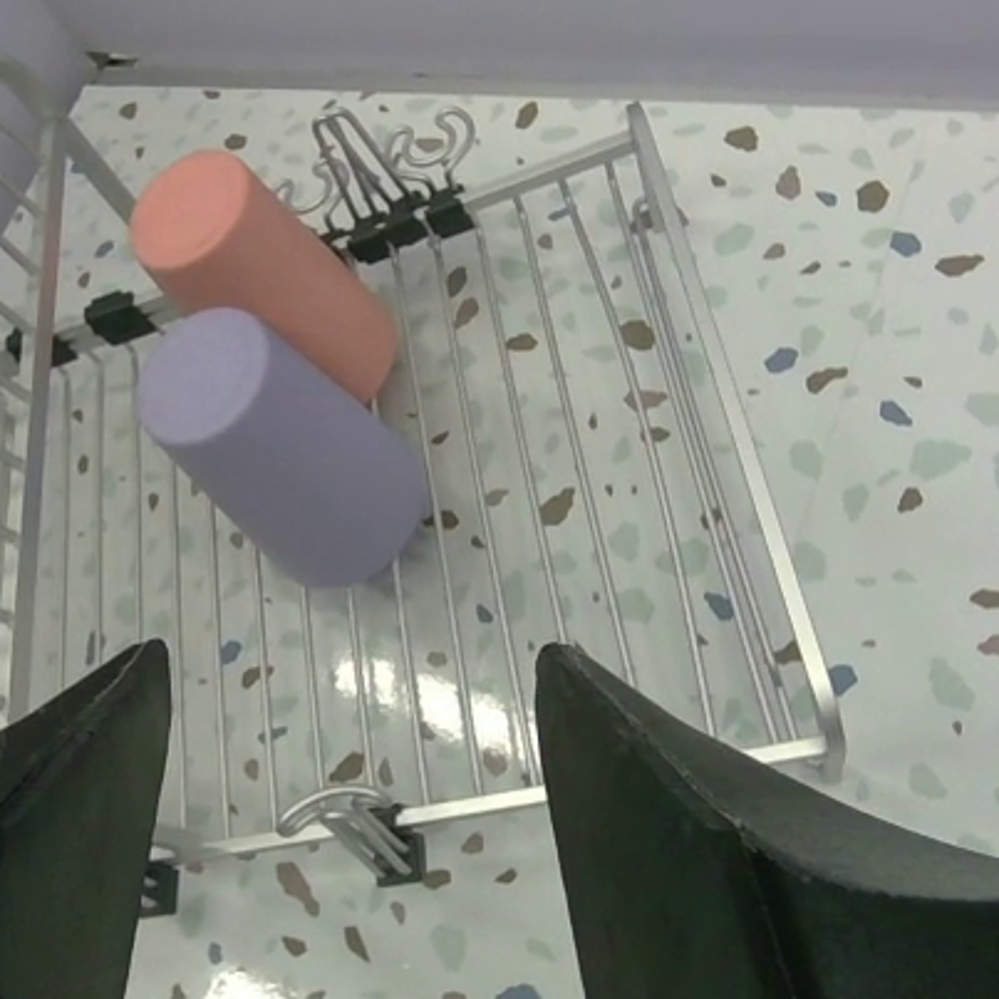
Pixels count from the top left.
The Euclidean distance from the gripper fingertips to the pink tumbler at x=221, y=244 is 288 millimetres.
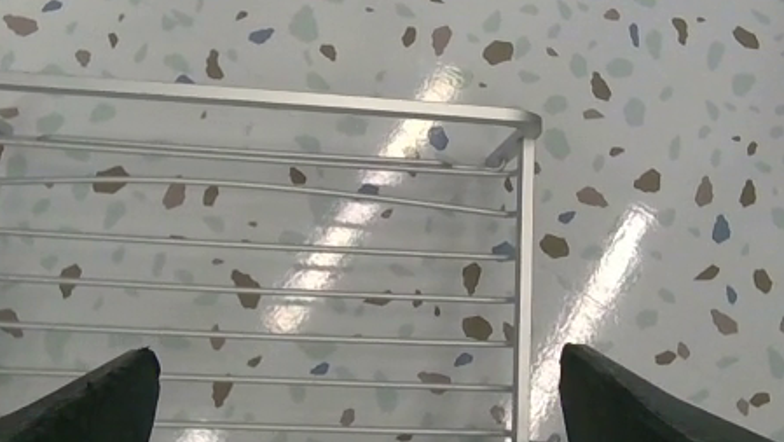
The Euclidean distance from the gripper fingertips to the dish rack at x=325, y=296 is 257 millimetres.
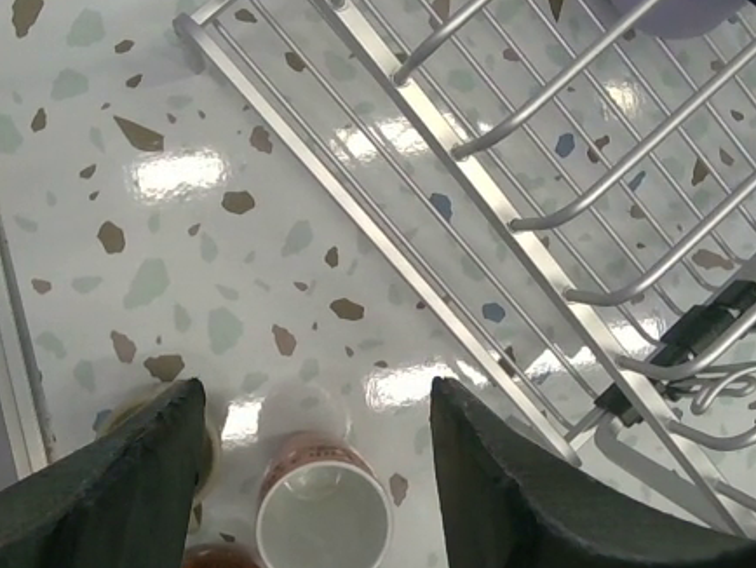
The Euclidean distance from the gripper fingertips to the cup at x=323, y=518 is 275 millimetres.
